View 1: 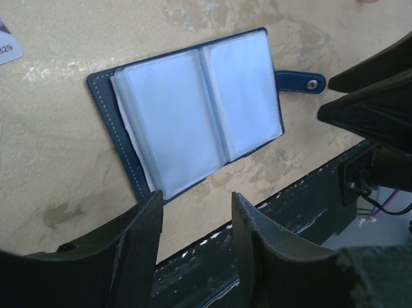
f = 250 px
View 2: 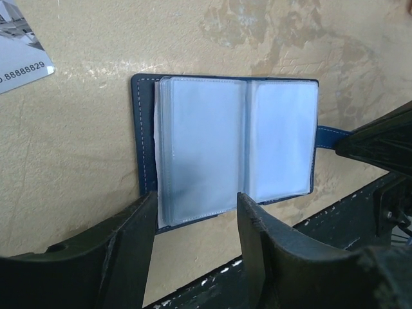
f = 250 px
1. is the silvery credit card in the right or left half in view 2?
left
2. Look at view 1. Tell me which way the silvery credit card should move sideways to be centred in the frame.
right
